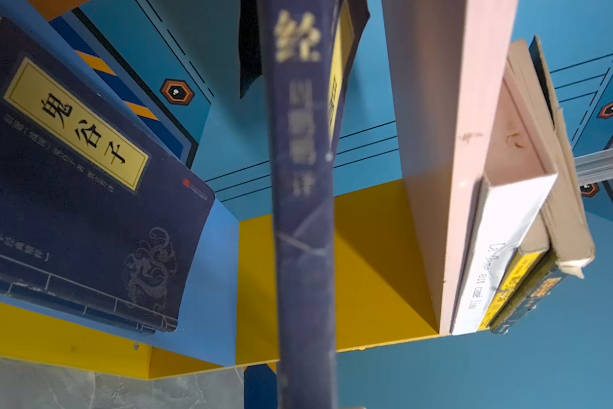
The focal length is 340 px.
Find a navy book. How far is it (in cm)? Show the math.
Pixel: (42, 203)
Opposite edges: (14, 296), (114, 108)
Apparent size = √((114 - 14)² + (296 - 108)²) = 213 px
Real size ≈ 13.3 cm
Depth = focal length × real size / apparent size = 340 × 13.3 / 213 = 21.2 cm
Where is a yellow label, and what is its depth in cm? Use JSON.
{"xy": [35, 94], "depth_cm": 20.4}
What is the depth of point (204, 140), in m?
0.589
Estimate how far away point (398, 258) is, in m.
0.415
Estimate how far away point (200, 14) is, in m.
0.413
